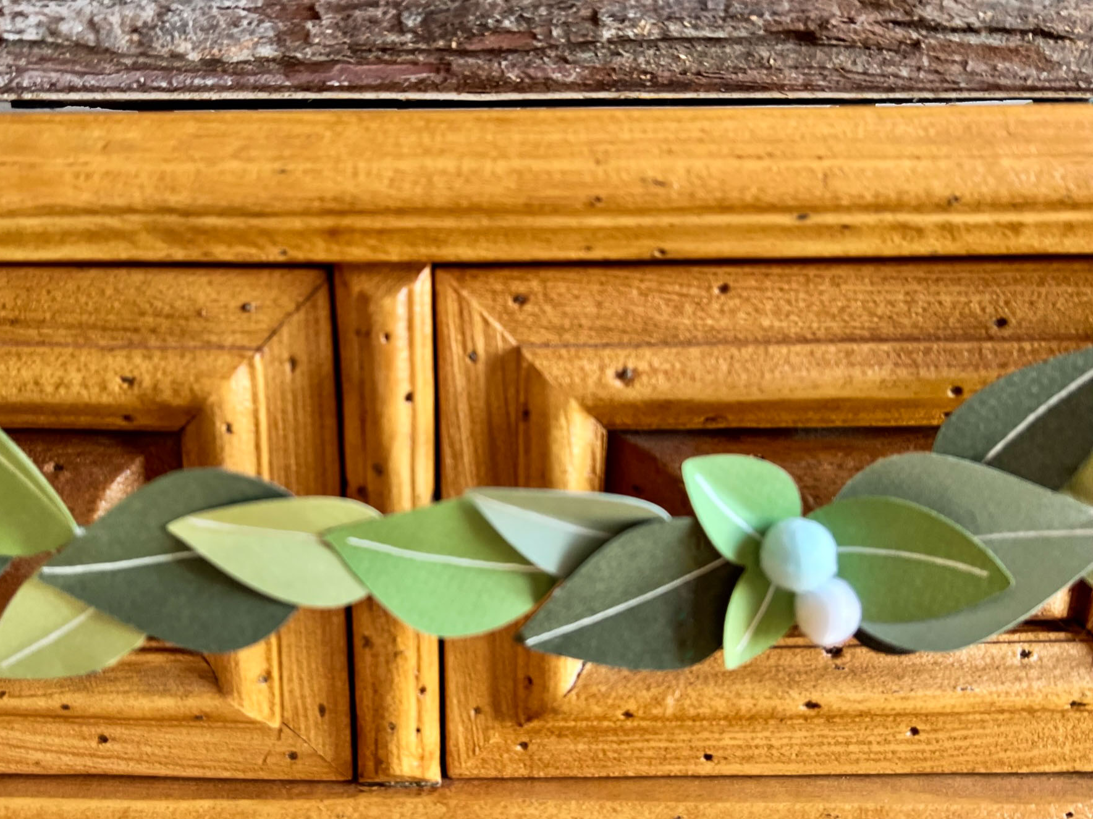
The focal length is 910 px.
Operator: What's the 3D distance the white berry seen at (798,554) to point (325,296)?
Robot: 0.154 m
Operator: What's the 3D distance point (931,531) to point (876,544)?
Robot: 0.014 m
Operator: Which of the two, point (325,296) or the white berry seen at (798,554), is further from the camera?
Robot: Point (325,296)
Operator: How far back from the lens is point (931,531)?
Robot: 0.239 m
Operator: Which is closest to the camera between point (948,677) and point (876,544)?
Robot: Point (876,544)
